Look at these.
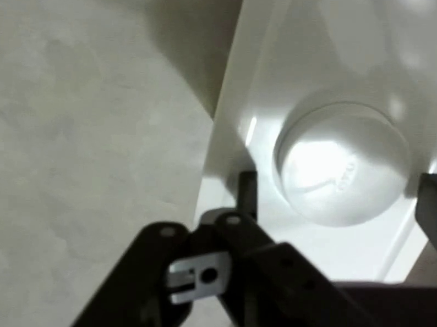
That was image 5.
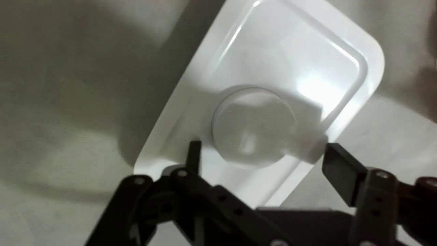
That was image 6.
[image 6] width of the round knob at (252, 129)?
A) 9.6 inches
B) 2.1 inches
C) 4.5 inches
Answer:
B
